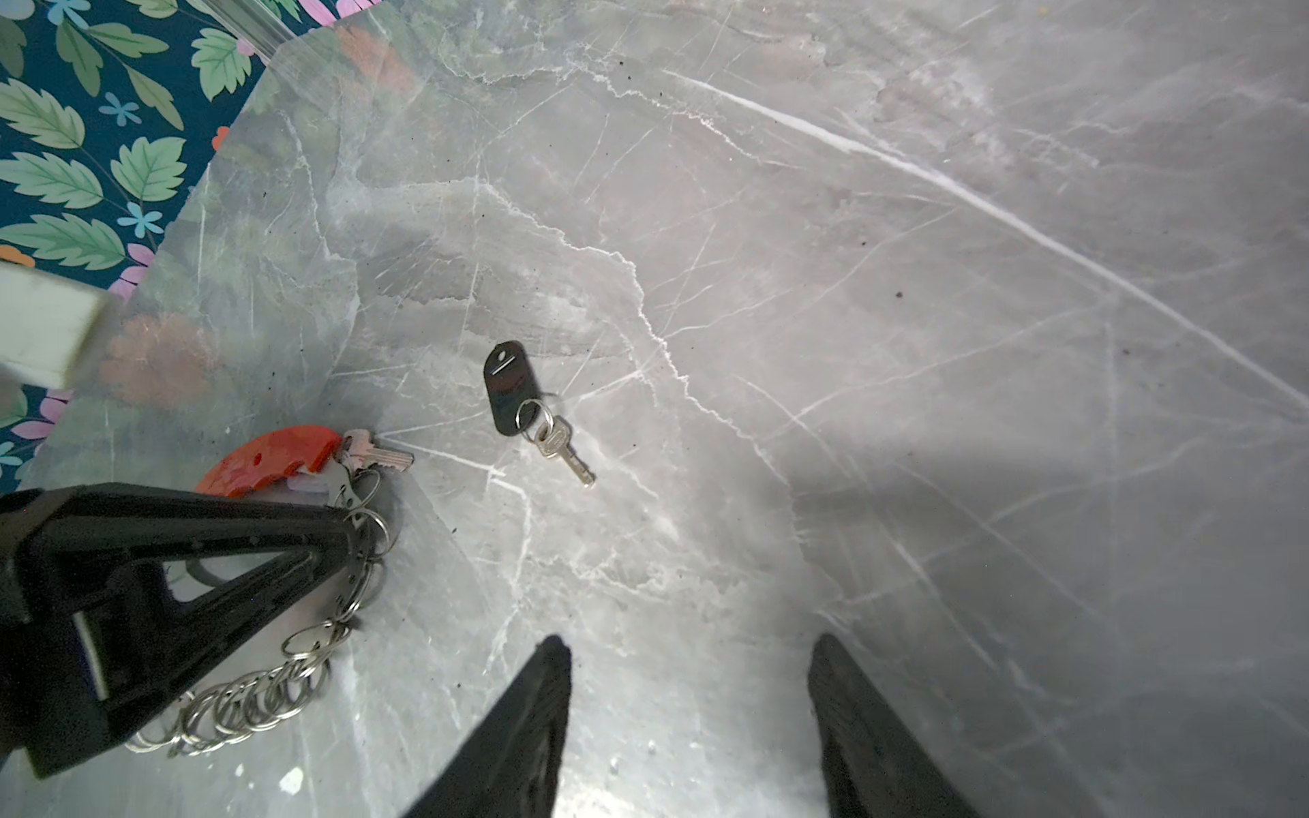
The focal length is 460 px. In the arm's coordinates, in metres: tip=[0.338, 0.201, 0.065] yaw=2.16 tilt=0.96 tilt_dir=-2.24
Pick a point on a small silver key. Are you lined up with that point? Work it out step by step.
Small silver key: pixel (552, 438)
Where the gripper would land if it went straight down: (749, 644)
Offset right in the image ≈ -0.078 m
Offset up in the image ≈ 0.070 m
Image right, in the arm's axes = (cos(yaw), sin(yaw)) = (cos(2.16), sin(2.16)) = (-0.556, 0.831)
Image up, in the arm's axes = (-sin(yaw), cos(yaw)) = (-0.831, -0.556)
Move = offset right × image right + offset up × image up = -0.078 × (-0.556, 0.831) + 0.070 × (-0.831, -0.556) = (-0.015, -0.104) m
Goal = tip + move = (0.338, 0.201) + (-0.015, -0.104) = (0.323, 0.097) m
Length of the move = √((-0.015)² + (-0.104)²) = 0.105 m
Lined up (within 0.02 m)? 0.105 ≥ 0.02, so no
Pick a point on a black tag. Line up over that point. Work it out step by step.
Black tag: pixel (506, 373)
Where the gripper would land if it went straight down: (749, 644)
Offset right in the image ≈ -0.106 m
Offset up in the image ≈ 0.103 m
Image right, in the arm's axes = (cos(yaw), sin(yaw)) = (cos(2.16), sin(2.16)) = (-0.556, 0.831)
Image up, in the arm's axes = (-sin(yaw), cos(yaw)) = (-0.831, -0.556)
Move = offset right × image right + offset up × image up = -0.106 × (-0.556, 0.831) + 0.103 × (-0.831, -0.556) = (-0.027, -0.145) m
Goal = tip + move = (0.338, 0.201) + (-0.027, -0.145) = (0.311, 0.056) m
Length of the move = √((-0.027)² + (-0.145)²) = 0.147 m
Lined up before moving (within 0.02 m)? 0.147 ≥ 0.02, so no
